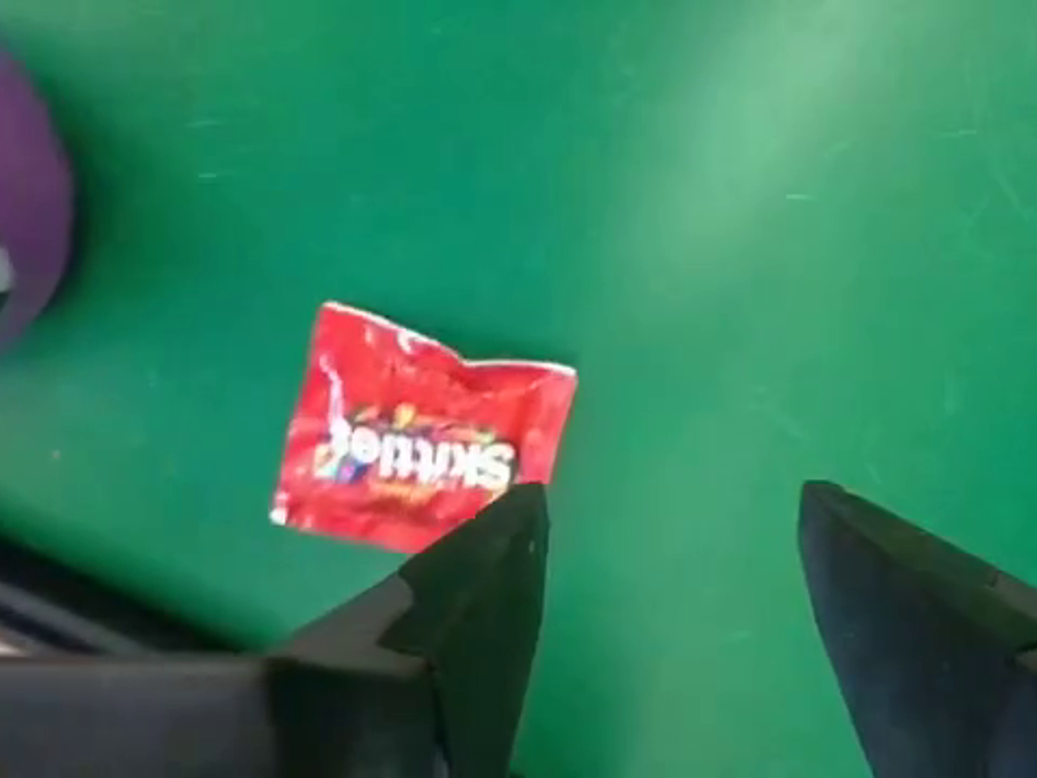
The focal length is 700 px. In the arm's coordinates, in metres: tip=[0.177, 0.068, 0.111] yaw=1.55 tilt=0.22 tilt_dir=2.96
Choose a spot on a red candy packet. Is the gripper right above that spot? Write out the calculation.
Red candy packet: at (424, 428)
Where the gripper would land: (637, 405)
Error right in the picture ≈ -0.067 m
Error up in the picture ≈ -0.005 m
Picture right, in the arm's axes = (cos(yaw), sin(yaw)) = (cos(1.55), sin(1.55)) = (0.021, 1.000)
Picture up, in the arm's axes = (-sin(yaw), cos(yaw)) = (-1.000, 0.021)
Move = error right * picture right + error up * picture up = -0.067 * (0.021, 1.000) + (-0.005) * (-1.000, 0.021) = (0.004, -0.067) m
Target = tip + move = (0.177, 0.068) + (0.004, -0.067) = (0.181, 0.001) m
Distance to move = sqrt(0.004^2 + (-0.067)^2) = 0.067 m
Lined up (within 0.02 m)? 0.067 >= 0.02, so no
